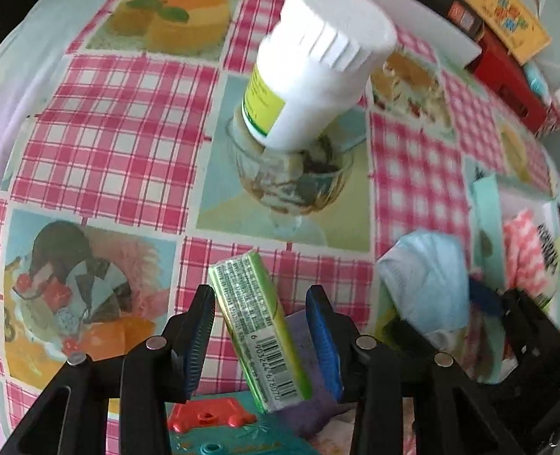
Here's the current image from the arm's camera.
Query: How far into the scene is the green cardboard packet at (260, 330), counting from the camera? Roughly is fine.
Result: The z-distance from the camera to the green cardboard packet at (260, 330) is 9 centimetres.
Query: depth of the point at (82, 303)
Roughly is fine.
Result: Relative to the camera, the point at (82, 303) sits at a depth of 12 centimetres.
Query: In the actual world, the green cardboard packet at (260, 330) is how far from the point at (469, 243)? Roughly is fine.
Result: A string stretched from the green cardboard packet at (260, 330) to the point at (469, 243) would measure 22 centimetres.
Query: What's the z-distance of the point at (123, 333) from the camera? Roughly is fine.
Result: The range from the camera to the point at (123, 333) is 12 centimetres.
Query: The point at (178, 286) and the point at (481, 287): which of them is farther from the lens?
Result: Checking the point at (178, 286) against the point at (481, 287), the farther from the camera turns out to be the point at (481, 287).
